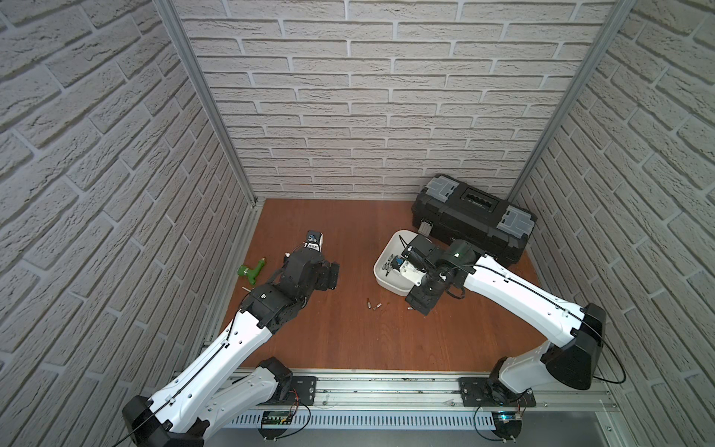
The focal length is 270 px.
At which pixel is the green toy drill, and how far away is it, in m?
(251, 273), 0.971 m
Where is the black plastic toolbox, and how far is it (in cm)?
(505, 229), 90.1 cm
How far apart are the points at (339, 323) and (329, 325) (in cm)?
3.2
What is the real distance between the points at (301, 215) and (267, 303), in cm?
71.3
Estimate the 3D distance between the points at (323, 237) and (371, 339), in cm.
38.7
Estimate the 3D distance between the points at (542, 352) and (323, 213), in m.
0.899
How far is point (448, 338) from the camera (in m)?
0.854
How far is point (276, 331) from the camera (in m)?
0.507
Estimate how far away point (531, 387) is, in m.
0.579
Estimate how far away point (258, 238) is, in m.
1.098
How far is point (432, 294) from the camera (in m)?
0.642
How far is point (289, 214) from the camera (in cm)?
117.5
